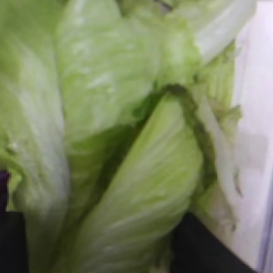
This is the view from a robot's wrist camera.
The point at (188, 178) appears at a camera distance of 10.2 cm.
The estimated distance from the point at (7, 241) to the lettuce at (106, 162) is 3.1 cm.
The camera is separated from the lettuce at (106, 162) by 10.0 cm.
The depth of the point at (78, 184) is 10.2 cm.
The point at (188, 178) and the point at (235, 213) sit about 1.9 cm from each other.
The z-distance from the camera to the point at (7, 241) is 9.6 cm.
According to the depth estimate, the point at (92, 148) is 9.8 cm from the camera.
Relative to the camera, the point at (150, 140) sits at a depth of 9.8 cm.
